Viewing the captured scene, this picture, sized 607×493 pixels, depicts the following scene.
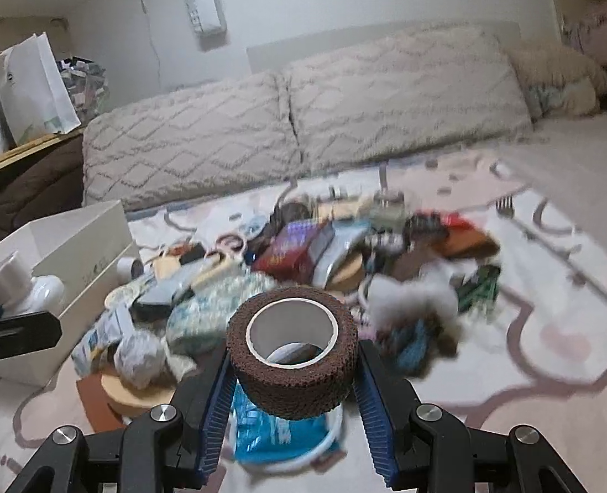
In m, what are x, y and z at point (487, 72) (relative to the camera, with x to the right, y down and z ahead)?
(0.511, -0.488, 0.761)

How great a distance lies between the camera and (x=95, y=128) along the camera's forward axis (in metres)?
0.898

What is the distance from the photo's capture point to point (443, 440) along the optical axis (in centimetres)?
6.3

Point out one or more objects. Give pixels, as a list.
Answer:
- brown tape roll (292, 351)

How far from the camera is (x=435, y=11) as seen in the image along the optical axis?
1.058 m

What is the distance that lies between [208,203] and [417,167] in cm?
40.8

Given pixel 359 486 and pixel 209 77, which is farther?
pixel 209 77

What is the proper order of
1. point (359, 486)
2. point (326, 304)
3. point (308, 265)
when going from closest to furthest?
point (326, 304)
point (359, 486)
point (308, 265)

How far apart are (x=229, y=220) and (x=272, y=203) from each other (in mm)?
82

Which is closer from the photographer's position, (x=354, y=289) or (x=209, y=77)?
(x=354, y=289)

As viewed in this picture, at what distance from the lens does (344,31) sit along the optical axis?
1.143 m

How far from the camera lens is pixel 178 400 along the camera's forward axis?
79 millimetres

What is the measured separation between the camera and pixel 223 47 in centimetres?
120.0

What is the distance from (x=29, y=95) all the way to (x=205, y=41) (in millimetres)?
736

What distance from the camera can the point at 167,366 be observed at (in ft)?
0.889

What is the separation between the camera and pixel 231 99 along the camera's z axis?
34.64 inches

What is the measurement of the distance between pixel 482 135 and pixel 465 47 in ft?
0.934

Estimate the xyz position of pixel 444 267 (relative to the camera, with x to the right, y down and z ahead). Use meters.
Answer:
(0.135, 0.019, 0.307)
